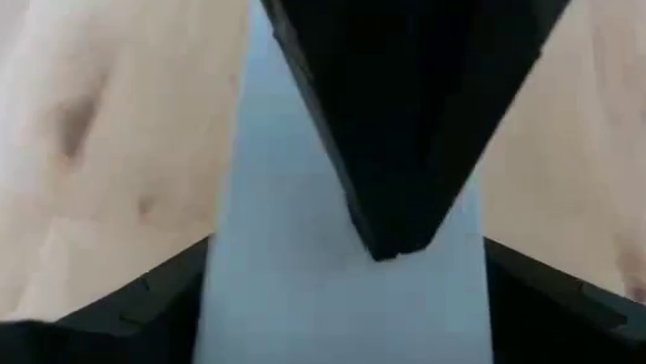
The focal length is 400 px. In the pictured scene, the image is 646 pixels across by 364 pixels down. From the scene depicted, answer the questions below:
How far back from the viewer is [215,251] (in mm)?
79

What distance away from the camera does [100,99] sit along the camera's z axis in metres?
0.168

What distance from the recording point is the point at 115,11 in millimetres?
188

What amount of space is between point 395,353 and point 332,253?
21mm

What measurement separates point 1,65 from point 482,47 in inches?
8.32

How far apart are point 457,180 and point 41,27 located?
0.209m

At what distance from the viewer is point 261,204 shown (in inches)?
3.24

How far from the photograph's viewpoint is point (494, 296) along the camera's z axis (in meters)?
0.085

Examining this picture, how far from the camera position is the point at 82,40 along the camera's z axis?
0.593ft

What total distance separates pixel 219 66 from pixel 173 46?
2.5 cm

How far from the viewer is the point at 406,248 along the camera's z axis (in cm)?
7.8

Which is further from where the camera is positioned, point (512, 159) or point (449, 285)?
point (512, 159)

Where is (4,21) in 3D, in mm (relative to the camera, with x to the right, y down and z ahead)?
(-153, -77, 185)

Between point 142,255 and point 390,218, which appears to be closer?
point 390,218

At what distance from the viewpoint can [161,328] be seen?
2.50 inches

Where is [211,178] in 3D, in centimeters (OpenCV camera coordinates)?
(-4.3, -0.1, 15.3)

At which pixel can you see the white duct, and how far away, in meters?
[332, 327], 0.073 meters

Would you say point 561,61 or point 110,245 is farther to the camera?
point 561,61
